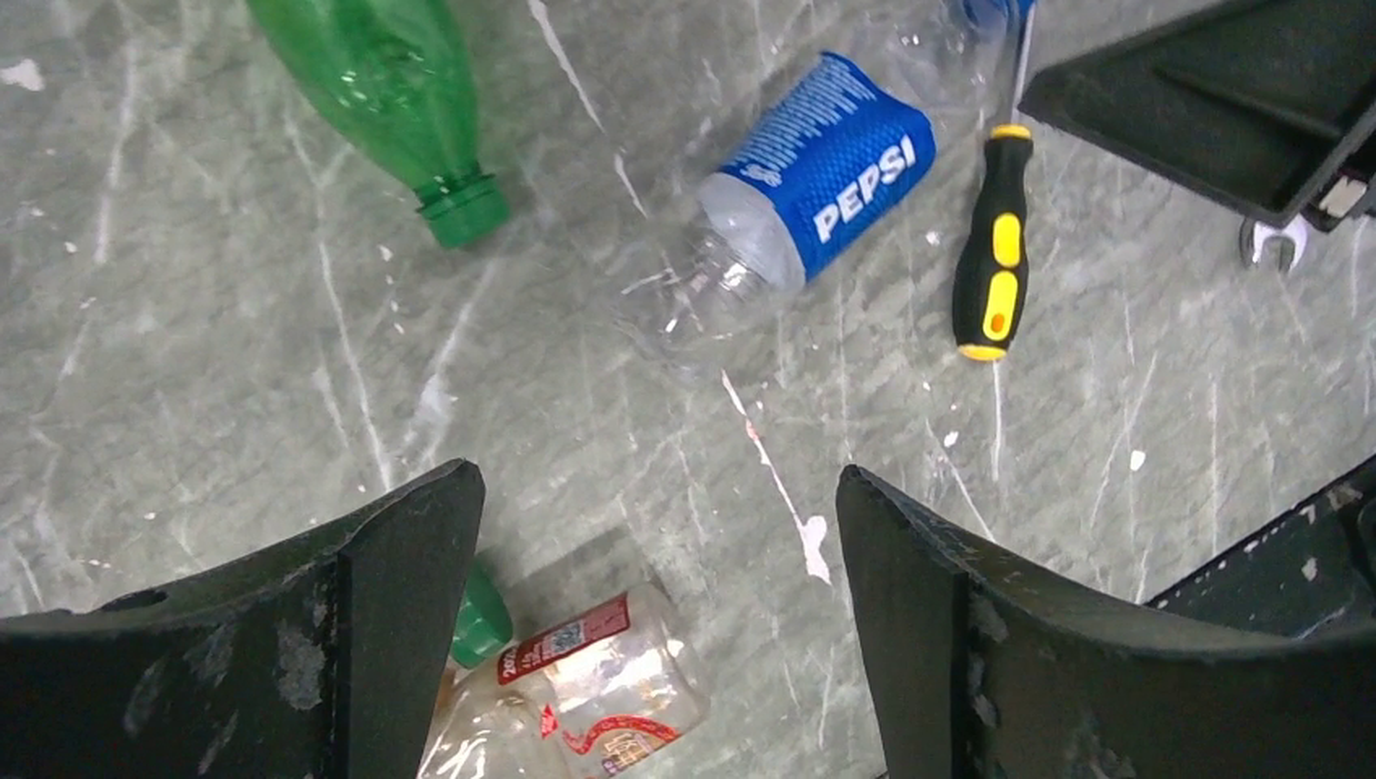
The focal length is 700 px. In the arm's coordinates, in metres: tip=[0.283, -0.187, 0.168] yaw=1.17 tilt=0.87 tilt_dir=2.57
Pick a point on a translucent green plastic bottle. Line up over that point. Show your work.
Translucent green plastic bottle: pixel (375, 57)
Going straight down, the gripper lands at: (600, 421)
Error right in the image ≈ -0.078 m
Error up in the image ≈ 0.123 m
Image right, in the arm's axes = (cos(yaw), sin(yaw)) = (cos(1.17), sin(1.17)) = (0.390, 0.921)
Image up, in the arm's axes = (-sin(yaw), cos(yaw)) = (-0.921, 0.390)
Move = error right × image right + error up × image up = -0.078 × (0.390, 0.921) + 0.123 × (-0.921, 0.390) = (-0.144, -0.024) m
Goal = tip + move = (0.283, -0.187) + (-0.144, -0.024) = (0.139, -0.211) m
Length of the move = √((-0.144)² + (-0.024)²) = 0.146 m
Lined up to begin with (within 0.02 m)? 0.146 ≥ 0.02, so no
